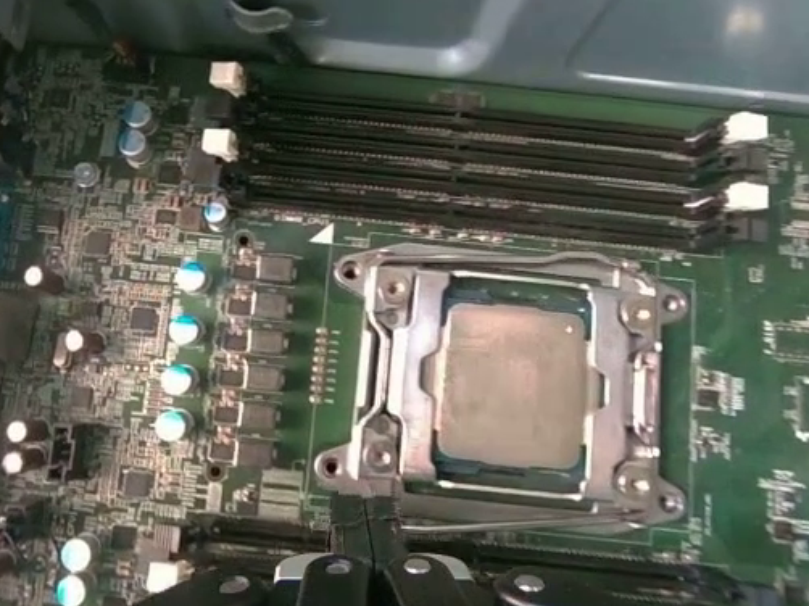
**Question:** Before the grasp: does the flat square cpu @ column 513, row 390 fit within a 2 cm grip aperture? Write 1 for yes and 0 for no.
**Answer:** 0

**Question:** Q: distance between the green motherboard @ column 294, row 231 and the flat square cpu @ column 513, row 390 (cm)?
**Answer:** about 7.6 cm

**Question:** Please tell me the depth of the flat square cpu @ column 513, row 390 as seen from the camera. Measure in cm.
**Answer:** about 17.4 cm

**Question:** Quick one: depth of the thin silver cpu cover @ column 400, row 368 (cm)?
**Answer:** about 17.6 cm

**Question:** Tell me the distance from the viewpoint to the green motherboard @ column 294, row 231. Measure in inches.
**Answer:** about 7.4 in

